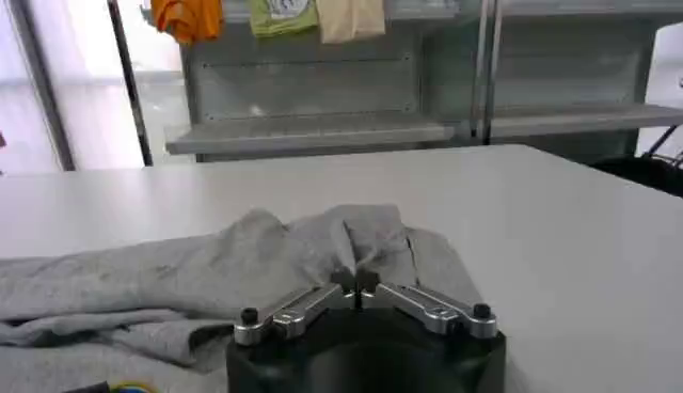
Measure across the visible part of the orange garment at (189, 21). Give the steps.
Real size ≈ 18.2 cm
Opposite edges: (155, 21), (222, 21)
Size in pixels = 222 − 155 = 67 px
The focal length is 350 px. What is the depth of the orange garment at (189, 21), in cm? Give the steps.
Depth = focal length × real size / size in pixels = 350 × 18.2 / 67 = 95.1 cm
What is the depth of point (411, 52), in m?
1.399
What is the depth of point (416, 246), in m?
0.280
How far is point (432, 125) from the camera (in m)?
1.199
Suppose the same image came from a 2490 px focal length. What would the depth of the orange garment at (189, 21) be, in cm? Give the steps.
Depth = focal length × real size / size in pixels = 2490 × 18.2 / 67 = 676.4 cm
